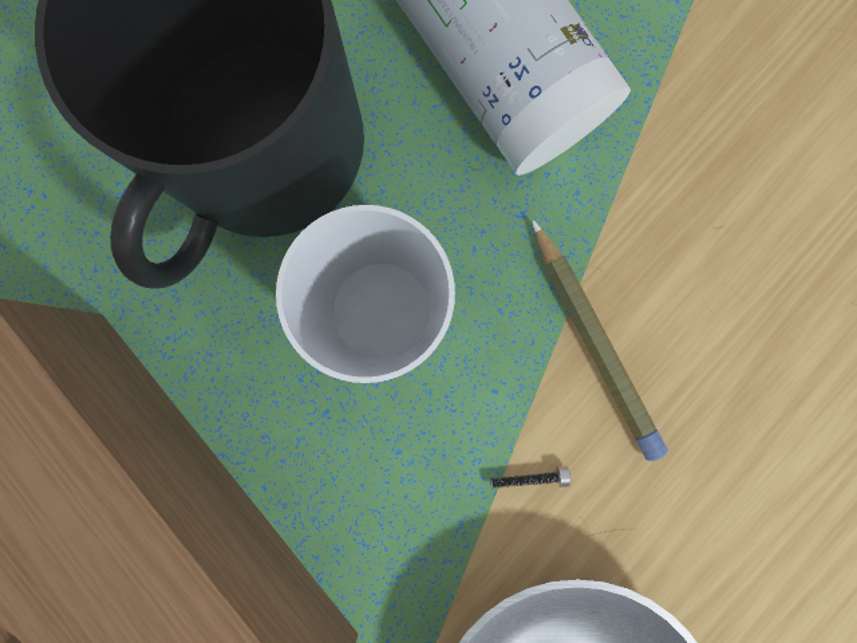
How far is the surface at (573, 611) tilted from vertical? 54°
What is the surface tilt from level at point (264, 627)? 90°
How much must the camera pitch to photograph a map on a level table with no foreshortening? 4°
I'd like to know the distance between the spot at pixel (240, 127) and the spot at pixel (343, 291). 4 in
